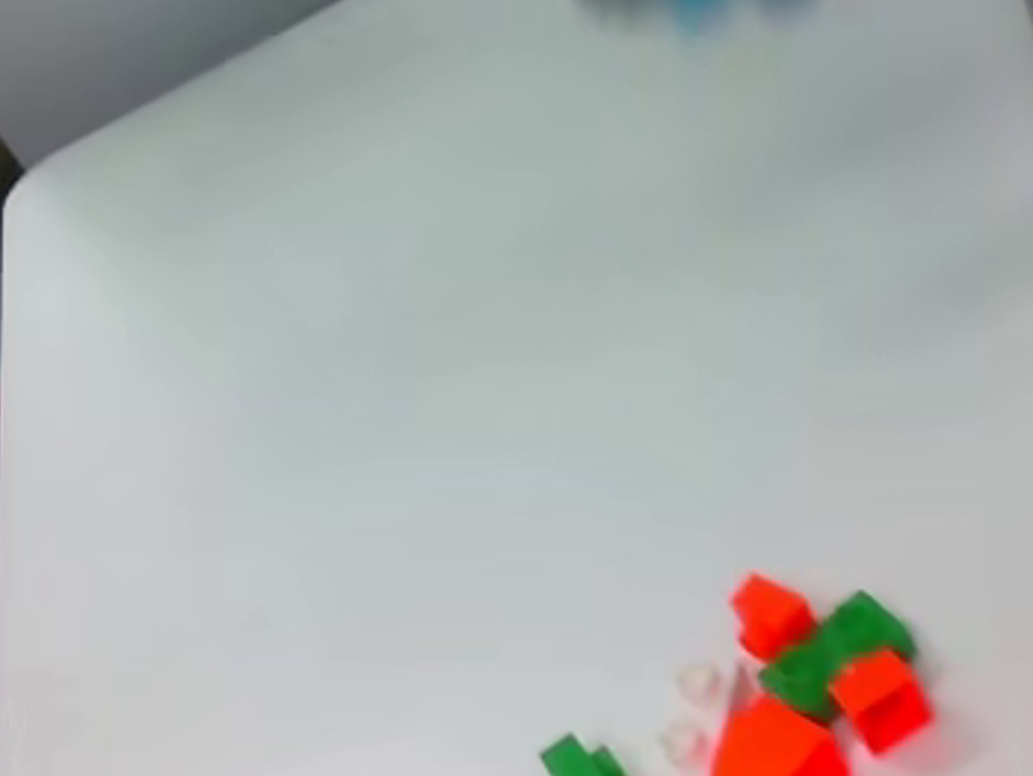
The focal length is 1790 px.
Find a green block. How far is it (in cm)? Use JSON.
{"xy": [859, 629], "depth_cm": 39.0}
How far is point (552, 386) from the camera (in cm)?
51.2
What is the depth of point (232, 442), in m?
0.56
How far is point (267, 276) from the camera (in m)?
0.62
